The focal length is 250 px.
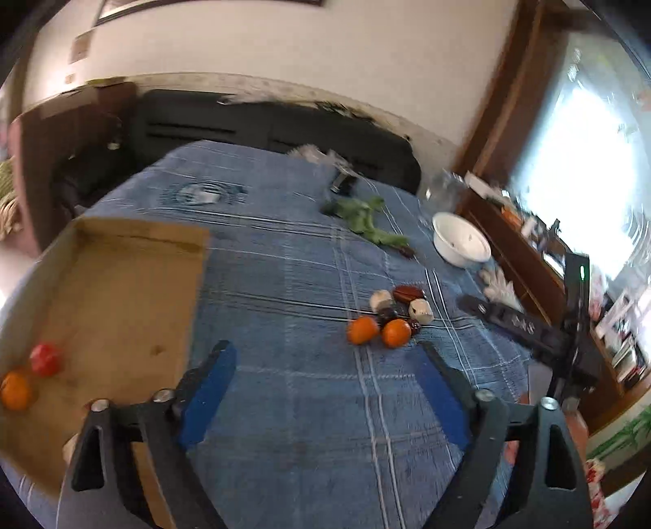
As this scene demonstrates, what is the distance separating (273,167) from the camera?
557 mm

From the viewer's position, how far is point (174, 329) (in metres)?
0.198

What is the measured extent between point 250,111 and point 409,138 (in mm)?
928

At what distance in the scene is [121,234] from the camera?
232mm

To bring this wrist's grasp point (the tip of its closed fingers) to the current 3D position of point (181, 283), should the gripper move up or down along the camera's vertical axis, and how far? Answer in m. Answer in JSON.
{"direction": "up", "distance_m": 0.025}

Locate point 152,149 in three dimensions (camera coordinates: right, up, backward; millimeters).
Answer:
(-986, 717, -1058)

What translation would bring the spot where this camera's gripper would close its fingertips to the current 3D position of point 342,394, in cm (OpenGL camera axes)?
(1.7, -7.5, -8.0)

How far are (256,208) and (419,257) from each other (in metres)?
0.304

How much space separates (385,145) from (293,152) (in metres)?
0.532

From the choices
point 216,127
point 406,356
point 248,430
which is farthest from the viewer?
point 216,127

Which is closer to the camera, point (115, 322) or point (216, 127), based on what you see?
point (115, 322)

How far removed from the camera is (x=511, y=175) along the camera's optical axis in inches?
38.66

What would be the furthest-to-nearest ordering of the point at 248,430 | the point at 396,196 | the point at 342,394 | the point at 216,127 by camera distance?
the point at 216,127, the point at 396,196, the point at 342,394, the point at 248,430

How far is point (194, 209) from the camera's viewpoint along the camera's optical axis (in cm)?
34.3

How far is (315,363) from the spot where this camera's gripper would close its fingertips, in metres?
0.110

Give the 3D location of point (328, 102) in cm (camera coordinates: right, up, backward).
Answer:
(2.3, 102.7, -124.3)

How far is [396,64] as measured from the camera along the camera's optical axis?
1073 millimetres

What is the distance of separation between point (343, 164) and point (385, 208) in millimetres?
545

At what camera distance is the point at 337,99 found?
4.068ft

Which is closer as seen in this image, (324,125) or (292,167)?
(292,167)

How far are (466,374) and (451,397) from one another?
0.828 ft

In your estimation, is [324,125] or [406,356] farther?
[324,125]

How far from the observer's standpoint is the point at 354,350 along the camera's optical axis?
252 mm

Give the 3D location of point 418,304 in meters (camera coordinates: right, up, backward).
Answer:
(0.122, -0.040, -0.308)

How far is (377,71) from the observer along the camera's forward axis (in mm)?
1117

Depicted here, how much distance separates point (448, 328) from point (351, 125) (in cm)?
126.0

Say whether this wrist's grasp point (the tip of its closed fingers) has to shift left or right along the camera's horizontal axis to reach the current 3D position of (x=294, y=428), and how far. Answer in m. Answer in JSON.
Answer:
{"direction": "left", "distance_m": 0.024}
